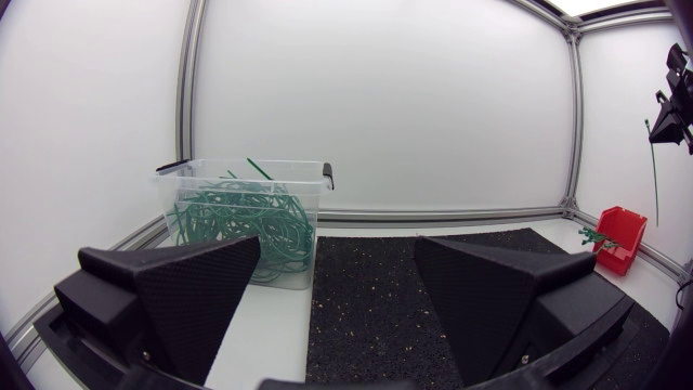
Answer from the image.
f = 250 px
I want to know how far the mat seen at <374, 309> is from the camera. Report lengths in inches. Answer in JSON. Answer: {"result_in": 11.6}
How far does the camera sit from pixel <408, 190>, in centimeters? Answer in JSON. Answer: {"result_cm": 64.4}
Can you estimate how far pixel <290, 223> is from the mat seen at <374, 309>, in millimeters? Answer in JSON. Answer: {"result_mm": 163}
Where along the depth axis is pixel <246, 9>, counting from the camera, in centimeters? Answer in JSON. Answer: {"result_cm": 53.3}
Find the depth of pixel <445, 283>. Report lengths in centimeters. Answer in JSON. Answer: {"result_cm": 7.7}
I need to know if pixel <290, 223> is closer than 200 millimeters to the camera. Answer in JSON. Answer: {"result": false}
